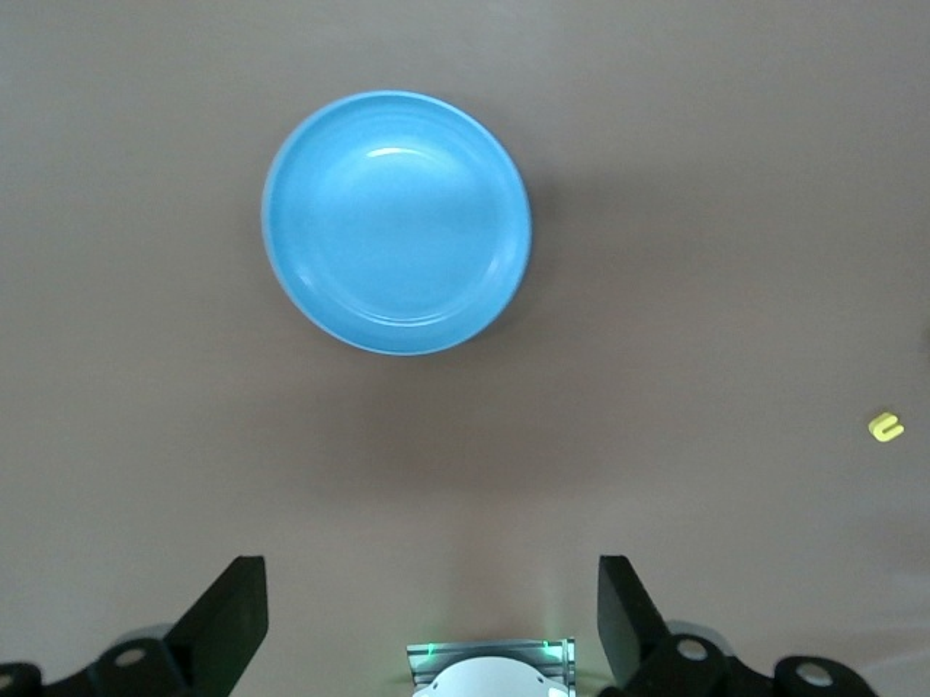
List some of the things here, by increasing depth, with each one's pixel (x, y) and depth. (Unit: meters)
- blue plate: [397, 222], 0.438 m
- small yellow plastic piece: [887, 426], 0.514 m

